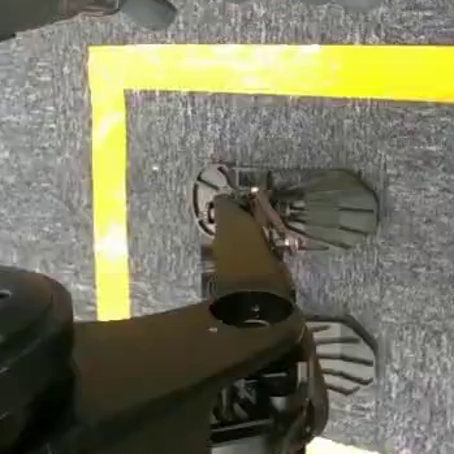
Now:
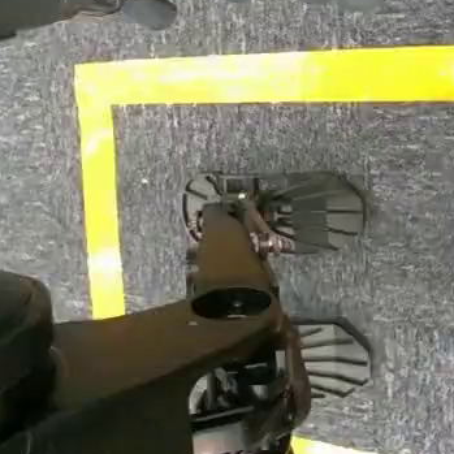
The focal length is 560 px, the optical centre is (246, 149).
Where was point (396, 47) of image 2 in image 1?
[420, 45]
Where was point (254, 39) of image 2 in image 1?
[274, 30]
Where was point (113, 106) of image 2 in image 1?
[126, 90]
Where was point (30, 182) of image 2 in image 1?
[39, 163]
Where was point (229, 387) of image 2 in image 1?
[247, 395]
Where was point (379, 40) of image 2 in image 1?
[403, 38]
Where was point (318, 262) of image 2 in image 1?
[327, 259]
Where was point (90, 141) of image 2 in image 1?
[101, 124]
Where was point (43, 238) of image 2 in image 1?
[50, 220]
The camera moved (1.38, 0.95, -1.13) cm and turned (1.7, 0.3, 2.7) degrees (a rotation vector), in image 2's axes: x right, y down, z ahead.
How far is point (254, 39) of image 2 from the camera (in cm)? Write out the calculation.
Match in image 1: (274, 30)
Lens distortion: small
Without the rotation = (274, 30) rotated by (-1.7, -0.3, -2.7) degrees = (266, 46)
Shift in x = 266 − 254 = 12 px
Pixels from centre = 266 − 246 = 20 px
Depth = (focal length × move right − pixels from centre × move ahead) ÷ shift = (560 × 1.38 − 20 × (-1.13)) ÷ 12 = (772.8 − (-22.6)) ÷ 12 = 795.4 ÷ 12 = 66.3 cm
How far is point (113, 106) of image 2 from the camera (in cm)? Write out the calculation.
Match in image 1: (126, 90)
Lens distortion: small
Without the rotation = (126, 90) rotated by (-1.7, -0.3, -2.7) degrees = (121, 112)
Shift in x = 121 − 113 = 8 px, too small to triangulate
Estimated depth ≈ 75.7 cm
